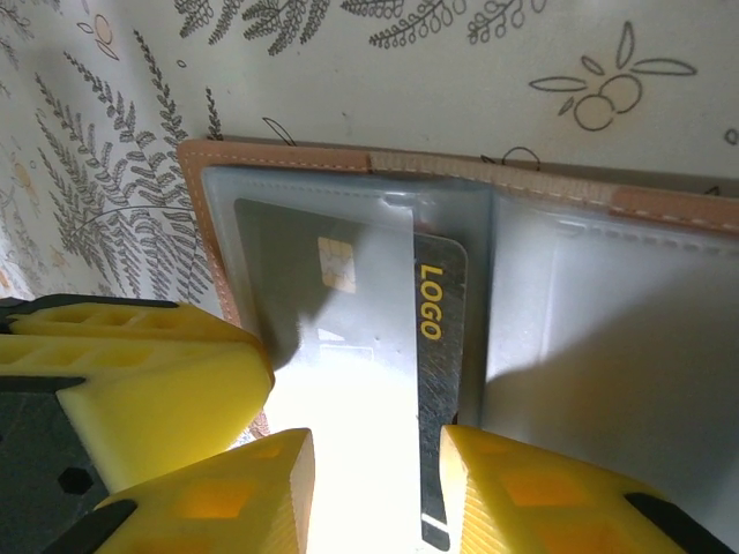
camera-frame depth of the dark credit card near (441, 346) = 4 inches
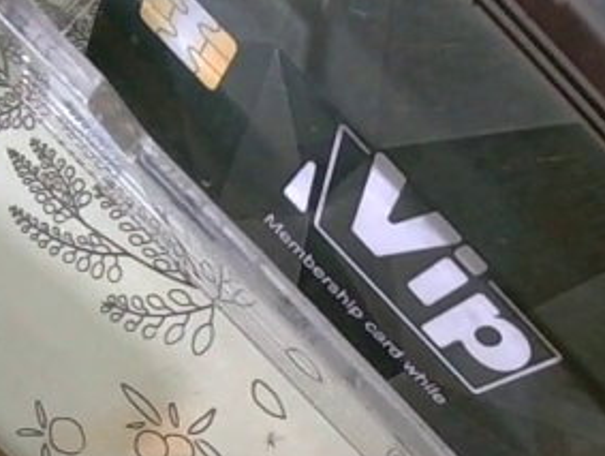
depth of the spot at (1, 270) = 5 inches
